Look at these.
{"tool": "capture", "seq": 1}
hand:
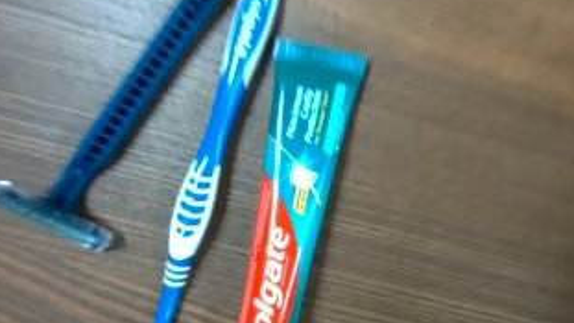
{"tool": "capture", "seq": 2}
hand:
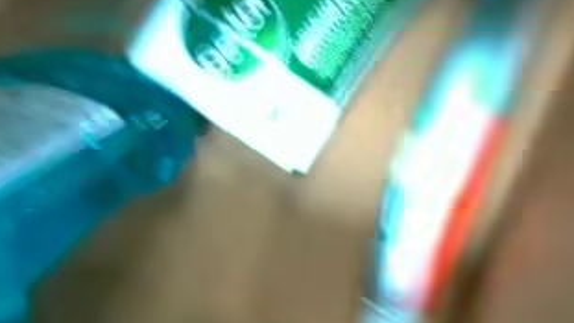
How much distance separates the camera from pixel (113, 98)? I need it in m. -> 0.166 m
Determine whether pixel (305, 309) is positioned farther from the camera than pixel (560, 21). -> yes
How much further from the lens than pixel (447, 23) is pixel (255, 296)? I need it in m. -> 0.043 m
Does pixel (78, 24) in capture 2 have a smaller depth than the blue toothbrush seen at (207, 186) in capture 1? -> yes
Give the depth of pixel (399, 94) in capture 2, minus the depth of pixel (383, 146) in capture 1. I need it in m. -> -0.044 m
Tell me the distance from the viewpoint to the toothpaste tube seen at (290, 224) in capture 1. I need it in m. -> 0.222 m
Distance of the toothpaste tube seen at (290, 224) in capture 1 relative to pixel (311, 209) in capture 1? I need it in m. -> 0.009 m
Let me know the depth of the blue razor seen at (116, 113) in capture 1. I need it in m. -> 0.239 m
